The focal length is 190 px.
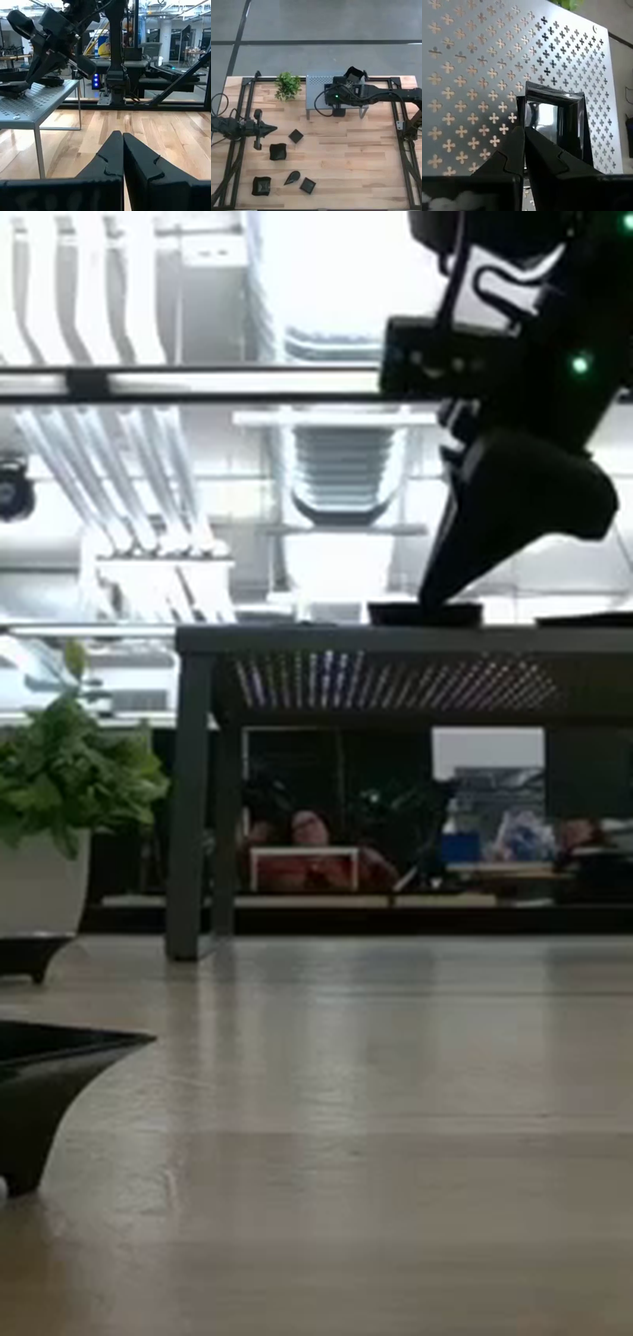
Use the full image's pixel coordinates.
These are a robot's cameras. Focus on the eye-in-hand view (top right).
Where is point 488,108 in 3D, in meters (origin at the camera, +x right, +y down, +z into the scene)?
(-0.027, 0.002, 0.131)

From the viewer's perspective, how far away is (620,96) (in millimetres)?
2263

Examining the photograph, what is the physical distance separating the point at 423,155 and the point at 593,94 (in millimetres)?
177

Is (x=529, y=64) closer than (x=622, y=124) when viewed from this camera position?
Yes

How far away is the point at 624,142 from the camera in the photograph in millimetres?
2187

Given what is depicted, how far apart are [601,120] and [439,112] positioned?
17.2 cm

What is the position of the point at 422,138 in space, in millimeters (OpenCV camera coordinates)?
(-58, 19, 102)

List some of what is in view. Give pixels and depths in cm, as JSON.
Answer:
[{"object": "black plate", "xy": [554, 117], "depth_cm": 15.6}, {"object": "grey shelf", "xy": [458, 70], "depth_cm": 11.9}]

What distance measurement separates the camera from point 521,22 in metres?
0.159

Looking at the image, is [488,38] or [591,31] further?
[591,31]

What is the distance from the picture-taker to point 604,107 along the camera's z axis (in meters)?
0.225

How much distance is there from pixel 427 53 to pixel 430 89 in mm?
22

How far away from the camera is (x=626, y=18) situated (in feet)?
8.472

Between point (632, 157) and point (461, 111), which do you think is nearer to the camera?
point (461, 111)

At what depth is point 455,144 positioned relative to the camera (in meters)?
0.113

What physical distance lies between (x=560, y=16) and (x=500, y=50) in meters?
0.088

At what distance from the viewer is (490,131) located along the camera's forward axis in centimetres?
13.0

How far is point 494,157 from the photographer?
0.068 m
